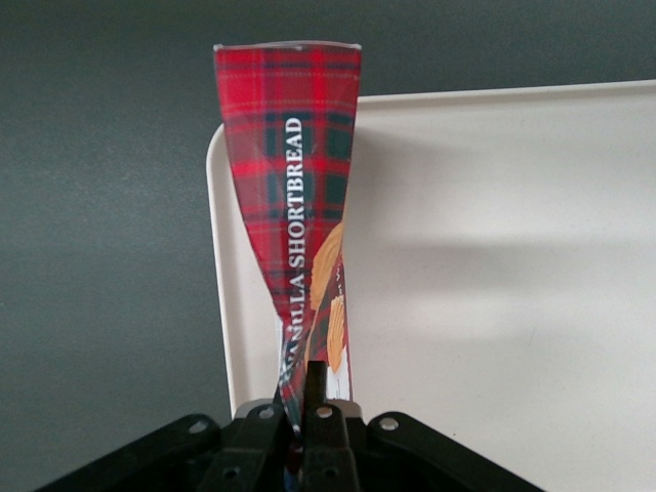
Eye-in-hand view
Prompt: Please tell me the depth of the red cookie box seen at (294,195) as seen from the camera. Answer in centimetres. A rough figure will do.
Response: Roughly 12 centimetres.

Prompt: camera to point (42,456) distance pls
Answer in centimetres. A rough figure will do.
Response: Roughly 24 centimetres.

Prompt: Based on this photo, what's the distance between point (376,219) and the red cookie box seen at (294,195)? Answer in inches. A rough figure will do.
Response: Roughly 5 inches.

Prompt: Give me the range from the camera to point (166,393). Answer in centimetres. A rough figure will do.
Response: Roughly 24 centimetres.

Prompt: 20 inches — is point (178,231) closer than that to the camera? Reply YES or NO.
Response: YES.

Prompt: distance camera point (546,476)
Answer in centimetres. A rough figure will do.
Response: Roughly 25 centimetres.

